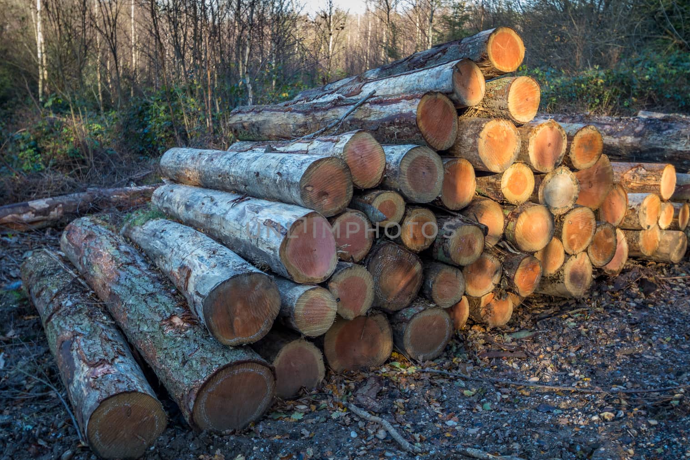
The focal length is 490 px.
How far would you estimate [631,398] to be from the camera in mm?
3200

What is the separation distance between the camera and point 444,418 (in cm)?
321

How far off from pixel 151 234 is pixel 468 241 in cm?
282

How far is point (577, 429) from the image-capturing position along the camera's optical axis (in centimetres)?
293

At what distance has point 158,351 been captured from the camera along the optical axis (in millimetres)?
3247

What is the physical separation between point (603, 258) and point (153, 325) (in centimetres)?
419

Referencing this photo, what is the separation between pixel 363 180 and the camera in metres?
3.73

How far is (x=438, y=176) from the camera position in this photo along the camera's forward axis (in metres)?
3.91

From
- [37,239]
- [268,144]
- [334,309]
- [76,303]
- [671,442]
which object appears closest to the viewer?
[671,442]

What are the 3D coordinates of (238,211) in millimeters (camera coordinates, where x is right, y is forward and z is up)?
(-835, 3859, 148)

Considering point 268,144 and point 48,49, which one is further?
point 48,49

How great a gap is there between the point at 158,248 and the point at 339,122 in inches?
76.0

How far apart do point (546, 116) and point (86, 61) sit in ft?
39.5

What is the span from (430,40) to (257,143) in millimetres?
9275

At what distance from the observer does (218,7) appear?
9.84 m

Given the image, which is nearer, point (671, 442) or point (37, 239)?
point (671, 442)

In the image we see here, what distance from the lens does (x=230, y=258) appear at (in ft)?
11.0

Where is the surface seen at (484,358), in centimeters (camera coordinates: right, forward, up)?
(114, 401, -105)

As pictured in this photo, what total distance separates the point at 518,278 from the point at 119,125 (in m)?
9.23

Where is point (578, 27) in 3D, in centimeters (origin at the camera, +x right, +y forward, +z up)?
(559, 1175, 486)

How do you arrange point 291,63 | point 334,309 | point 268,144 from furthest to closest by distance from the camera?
1. point 291,63
2. point 268,144
3. point 334,309

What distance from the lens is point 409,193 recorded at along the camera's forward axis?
3.80 meters

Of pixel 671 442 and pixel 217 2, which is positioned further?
pixel 217 2
